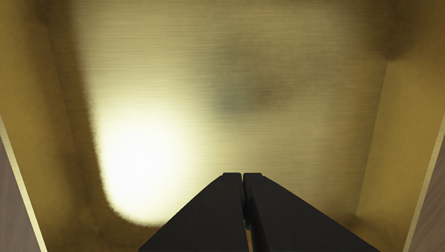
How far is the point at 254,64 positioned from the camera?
149 mm

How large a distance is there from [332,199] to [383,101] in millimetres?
81

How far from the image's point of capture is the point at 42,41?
0.135 meters

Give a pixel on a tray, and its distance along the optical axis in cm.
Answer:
[217, 105], 15.7 cm

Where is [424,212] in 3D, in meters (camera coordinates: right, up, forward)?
(0.168, -0.072, 0.194)

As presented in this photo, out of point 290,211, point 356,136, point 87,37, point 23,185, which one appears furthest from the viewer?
point 356,136

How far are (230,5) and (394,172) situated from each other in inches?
5.70

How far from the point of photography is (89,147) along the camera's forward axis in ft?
0.538

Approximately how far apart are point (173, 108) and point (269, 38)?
3.01 inches

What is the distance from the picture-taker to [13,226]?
18.8cm

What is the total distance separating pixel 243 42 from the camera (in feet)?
0.473

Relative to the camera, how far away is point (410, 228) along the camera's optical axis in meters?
0.136

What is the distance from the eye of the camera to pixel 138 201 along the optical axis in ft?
0.590

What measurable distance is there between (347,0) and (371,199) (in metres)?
0.136

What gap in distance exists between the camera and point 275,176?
176mm

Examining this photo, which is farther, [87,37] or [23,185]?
[87,37]

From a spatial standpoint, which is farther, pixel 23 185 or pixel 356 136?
pixel 356 136

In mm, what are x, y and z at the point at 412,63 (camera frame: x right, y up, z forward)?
(107, 35, 132)
